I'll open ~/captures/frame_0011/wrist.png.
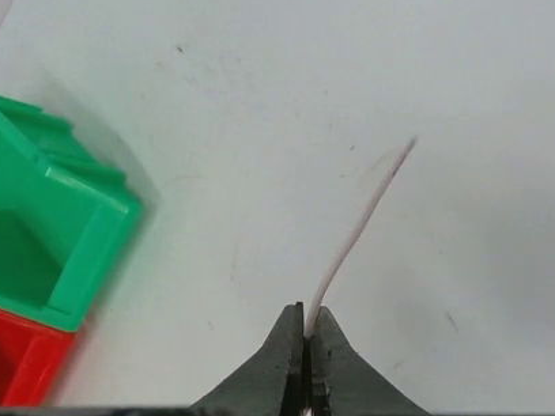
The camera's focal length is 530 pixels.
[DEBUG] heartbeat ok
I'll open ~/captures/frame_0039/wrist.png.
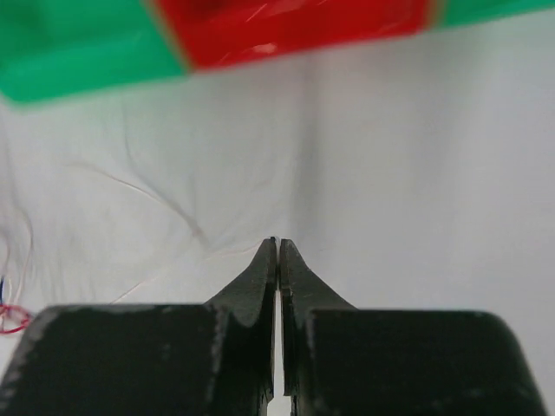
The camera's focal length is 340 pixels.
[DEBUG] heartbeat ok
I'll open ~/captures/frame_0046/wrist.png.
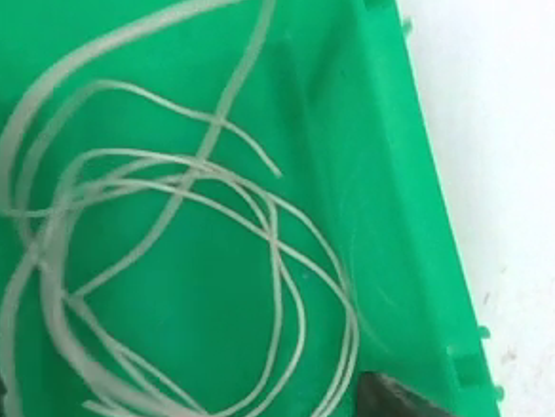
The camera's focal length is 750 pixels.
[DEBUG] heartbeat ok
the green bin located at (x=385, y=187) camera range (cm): 18.4
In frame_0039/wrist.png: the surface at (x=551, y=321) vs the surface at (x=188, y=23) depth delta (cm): 3.7
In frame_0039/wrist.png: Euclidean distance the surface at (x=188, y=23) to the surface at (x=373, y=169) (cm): 12.5
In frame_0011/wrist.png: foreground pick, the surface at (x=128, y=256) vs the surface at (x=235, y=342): surface at (x=235, y=342)
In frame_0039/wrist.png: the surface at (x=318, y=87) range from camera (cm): 19.9
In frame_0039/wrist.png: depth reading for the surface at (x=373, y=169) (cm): 20.2
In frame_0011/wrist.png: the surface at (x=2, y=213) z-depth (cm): 50.3
